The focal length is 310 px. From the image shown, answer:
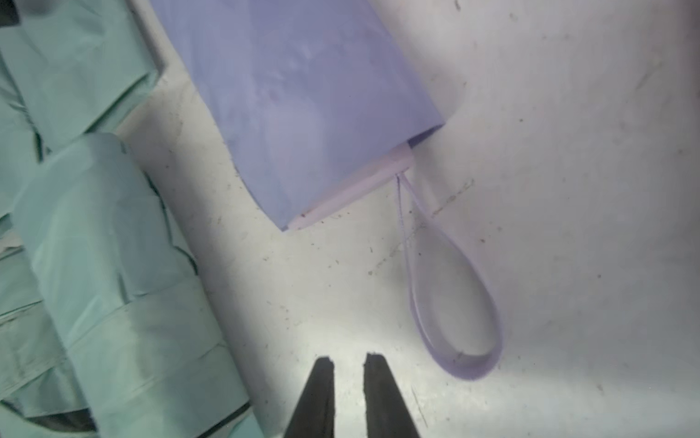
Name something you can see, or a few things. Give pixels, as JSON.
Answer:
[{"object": "lilac umbrella", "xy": [355, 194]}]

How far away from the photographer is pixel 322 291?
0.458ft

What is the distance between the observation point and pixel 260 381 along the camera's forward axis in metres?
0.153

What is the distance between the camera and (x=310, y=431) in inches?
2.72

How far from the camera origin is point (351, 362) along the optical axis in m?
0.137

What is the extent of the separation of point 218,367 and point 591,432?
0.457 feet

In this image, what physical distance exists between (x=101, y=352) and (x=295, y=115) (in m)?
0.112

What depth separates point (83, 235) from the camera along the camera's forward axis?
12.2cm

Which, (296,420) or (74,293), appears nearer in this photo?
(296,420)

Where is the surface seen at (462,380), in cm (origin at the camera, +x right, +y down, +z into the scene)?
(4.3, 5.7, 12.3)

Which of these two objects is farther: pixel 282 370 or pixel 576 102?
pixel 282 370

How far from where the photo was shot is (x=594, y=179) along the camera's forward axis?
4.15 inches

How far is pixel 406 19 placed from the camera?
121 millimetres

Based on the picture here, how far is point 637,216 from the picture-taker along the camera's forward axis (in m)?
0.102

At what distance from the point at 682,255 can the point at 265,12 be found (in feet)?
0.506

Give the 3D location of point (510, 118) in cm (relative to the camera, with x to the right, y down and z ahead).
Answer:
(5.9, -3.5, 11.2)

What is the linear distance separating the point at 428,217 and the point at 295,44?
0.077m

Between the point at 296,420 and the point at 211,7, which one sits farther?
the point at 211,7
